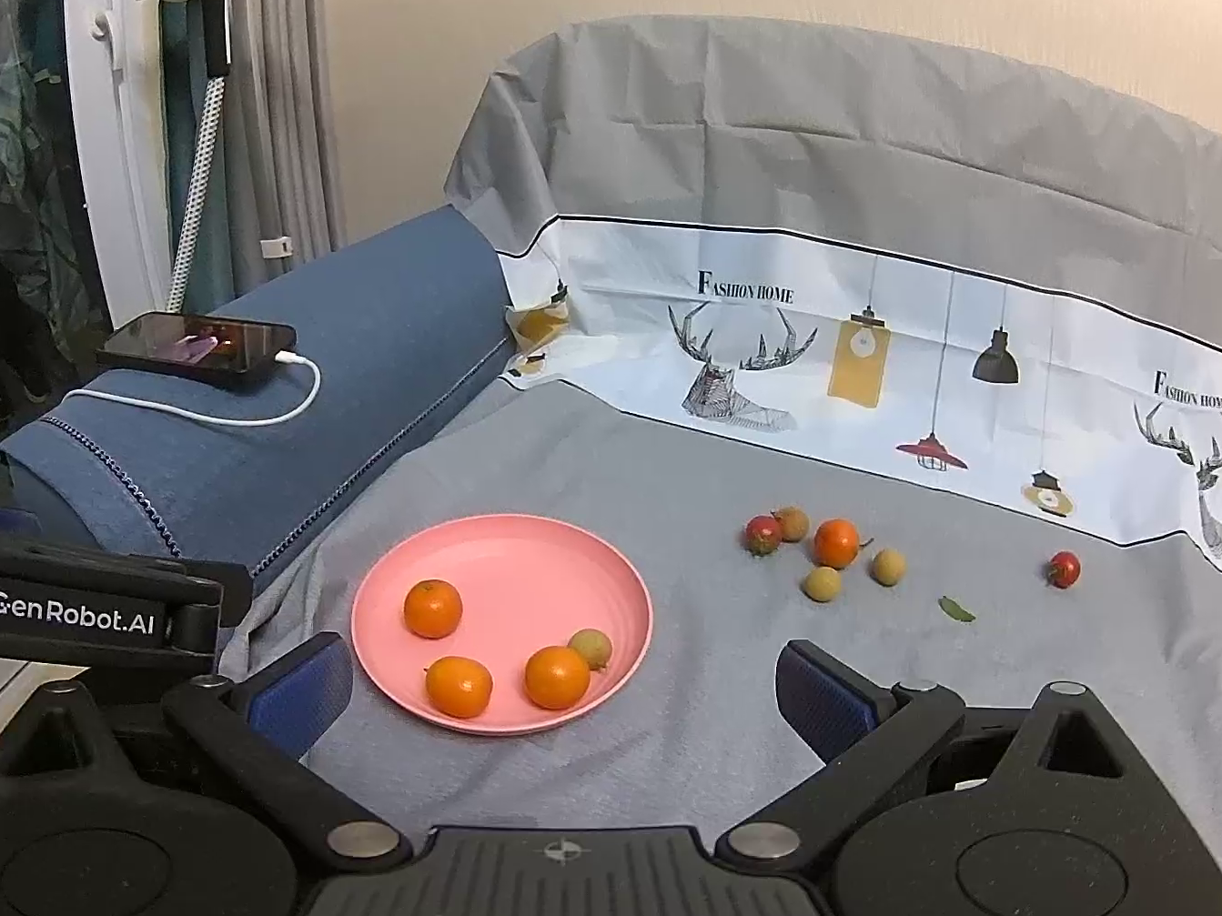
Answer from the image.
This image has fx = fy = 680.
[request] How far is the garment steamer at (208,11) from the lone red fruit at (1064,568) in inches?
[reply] 45.6 in.
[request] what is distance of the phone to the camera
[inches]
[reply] 17.8 in.
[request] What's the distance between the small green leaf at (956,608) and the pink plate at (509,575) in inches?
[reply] 14.0 in.
